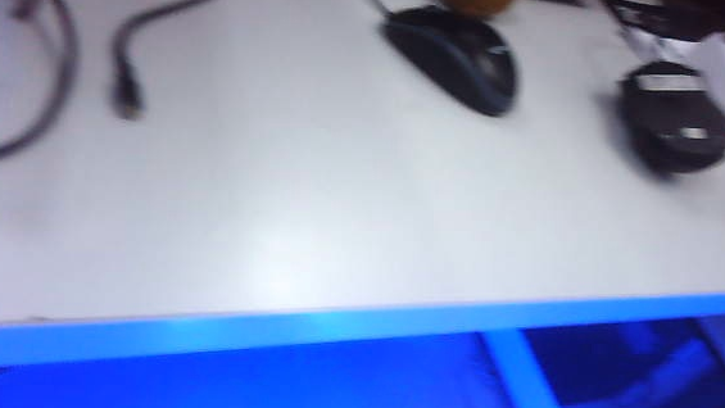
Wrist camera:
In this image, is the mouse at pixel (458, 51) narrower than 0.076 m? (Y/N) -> Y
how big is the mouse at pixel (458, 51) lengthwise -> about 9.5 cm
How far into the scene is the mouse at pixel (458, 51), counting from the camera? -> about 37.8 cm
